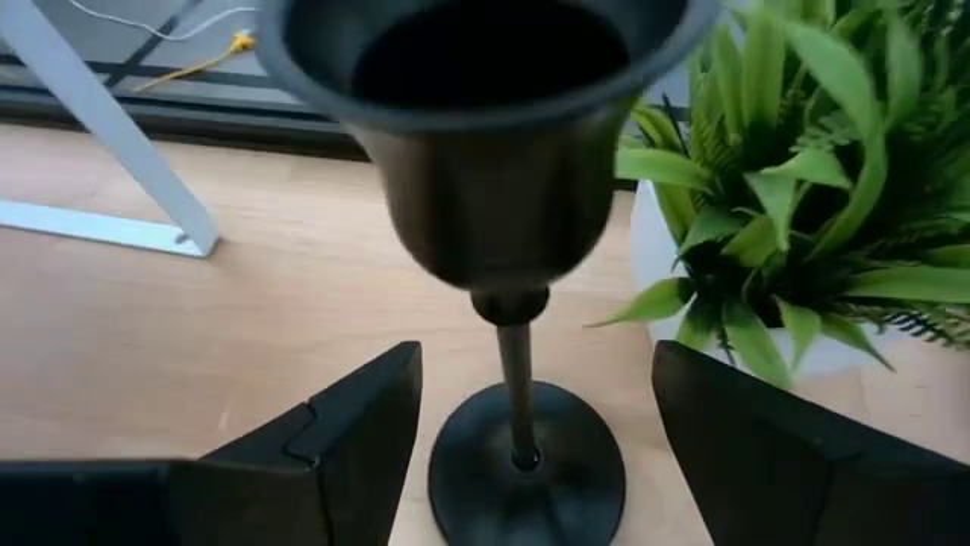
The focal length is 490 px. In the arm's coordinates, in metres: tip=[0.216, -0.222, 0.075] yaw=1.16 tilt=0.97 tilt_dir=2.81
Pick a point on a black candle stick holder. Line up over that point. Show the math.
Black candle stick holder: at (482, 150)
Where the gripper would land: (541, 447)
Error right in the image ≈ -0.002 m
Error up in the image ≈ -0.017 m (as if seen from straight overhead; perspective puts the point's pixel above the landing spot)
Image right, in the arm's axes = (cos(yaw), sin(yaw)) = (cos(1.16), sin(1.16)) = (0.399, 0.917)
Image up, in the arm's axes = (-sin(yaw), cos(yaw)) = (-0.917, 0.399)
Move = error right × image right + error up × image up = -0.002 × (0.399, 0.917) + (-0.017) × (-0.917, 0.399) = (0.015, -0.009) m
New position = tip + move = (0.216, -0.222) + (0.015, -0.009) = (0.231, -0.231) m
Length of the move = √(0.015² + (-0.009)²) = 0.017 m
Lined up before moving (within 0.02 m)? 0.017 < 0.02, so yes
